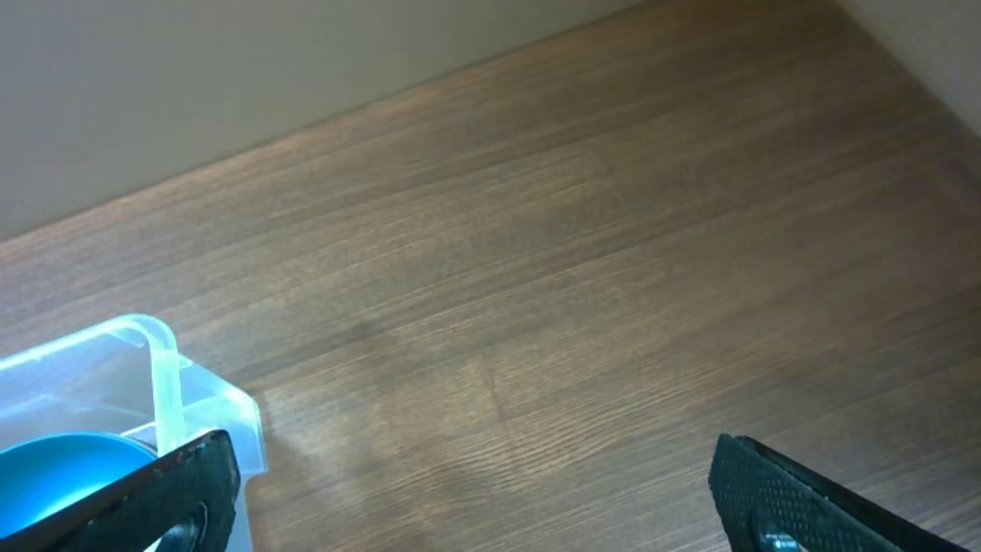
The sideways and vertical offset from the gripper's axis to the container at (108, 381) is 9.5in left and 4.8in down.
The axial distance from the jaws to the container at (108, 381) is 7.2in.
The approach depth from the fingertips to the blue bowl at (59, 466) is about 6.8in.
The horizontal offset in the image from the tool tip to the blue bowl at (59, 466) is 11.3in left.
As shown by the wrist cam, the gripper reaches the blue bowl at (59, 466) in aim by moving down.
